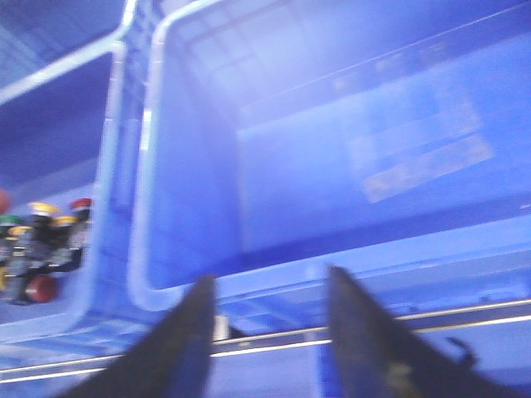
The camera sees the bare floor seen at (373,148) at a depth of forty-six centimetres.
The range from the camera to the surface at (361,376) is eight centimetres.
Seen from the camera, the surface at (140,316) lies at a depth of thirty-nine centimetres.
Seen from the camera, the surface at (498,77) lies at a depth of forty-three centimetres.
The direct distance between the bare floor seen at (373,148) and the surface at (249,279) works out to twenty-five centimetres.
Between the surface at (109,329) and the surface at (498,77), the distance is forty-six centimetres.
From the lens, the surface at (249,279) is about twenty-seven centimetres away.
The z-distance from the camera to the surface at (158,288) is thirty-two centimetres.
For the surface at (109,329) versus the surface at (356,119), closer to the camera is the surface at (109,329).
